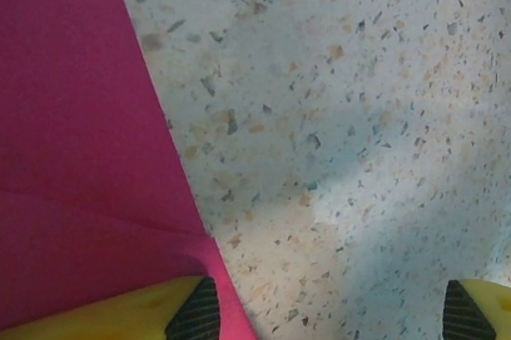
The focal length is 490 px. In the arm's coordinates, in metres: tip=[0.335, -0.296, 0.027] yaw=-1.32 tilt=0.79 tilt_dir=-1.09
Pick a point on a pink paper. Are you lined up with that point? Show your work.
Pink paper: pixel (60, 209)
Spot straight below the gripper: (272, 262)
Error right in the picture ≈ -0.039 m
Error up in the picture ≈ 0.028 m
Picture right, in the arm's axes = (cos(yaw), sin(yaw)) = (cos(-1.32), sin(-1.32)) = (0.248, -0.969)
Picture up, in the arm's axes = (-sin(yaw), cos(yaw)) = (0.969, 0.248)
Move = error right × picture right + error up × picture up = -0.039 × (0.248, -0.969) + 0.028 × (0.969, 0.248) = (0.017, 0.045) m
Goal = tip + move = (0.335, -0.296) + (0.017, 0.045) = (0.352, -0.251) m
Distance to move = √(0.017² + 0.045²) = 0.048 m
Lined up (within 0.02 m)? 0.048 ≥ 0.02, so no
